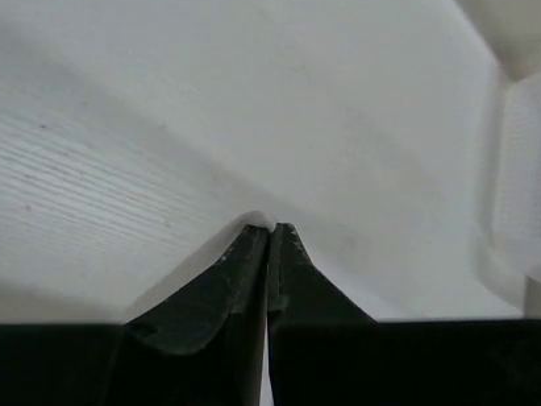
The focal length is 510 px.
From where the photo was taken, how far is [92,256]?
1.015ft

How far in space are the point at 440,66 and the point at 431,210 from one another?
18.1 cm

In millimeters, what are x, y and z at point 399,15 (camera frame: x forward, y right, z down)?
(557, 144, -209)

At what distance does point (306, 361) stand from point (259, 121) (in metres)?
0.381

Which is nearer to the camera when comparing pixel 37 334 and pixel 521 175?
pixel 37 334

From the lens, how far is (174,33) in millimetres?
350

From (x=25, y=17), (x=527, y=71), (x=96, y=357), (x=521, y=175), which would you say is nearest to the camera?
(x=96, y=357)

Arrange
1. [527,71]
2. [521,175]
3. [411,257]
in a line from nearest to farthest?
[411,257], [521,175], [527,71]

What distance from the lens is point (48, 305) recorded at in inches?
11.47

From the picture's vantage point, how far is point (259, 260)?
112 millimetres

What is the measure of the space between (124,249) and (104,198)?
3.5cm

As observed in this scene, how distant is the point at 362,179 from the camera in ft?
1.648

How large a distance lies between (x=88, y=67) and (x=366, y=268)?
31.9cm

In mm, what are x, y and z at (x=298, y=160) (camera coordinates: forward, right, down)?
(437, 24, -37)

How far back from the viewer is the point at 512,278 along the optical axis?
77.9cm

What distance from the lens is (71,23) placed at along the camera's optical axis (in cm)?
29.9

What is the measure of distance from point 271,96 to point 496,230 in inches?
18.05

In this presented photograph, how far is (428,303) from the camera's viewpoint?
0.592m

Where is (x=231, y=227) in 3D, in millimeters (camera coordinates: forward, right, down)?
(385, -29, 18)

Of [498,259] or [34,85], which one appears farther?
[498,259]

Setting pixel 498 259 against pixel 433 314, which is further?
pixel 498 259

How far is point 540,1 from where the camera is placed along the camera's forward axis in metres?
0.666

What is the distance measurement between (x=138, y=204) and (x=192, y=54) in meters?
0.114
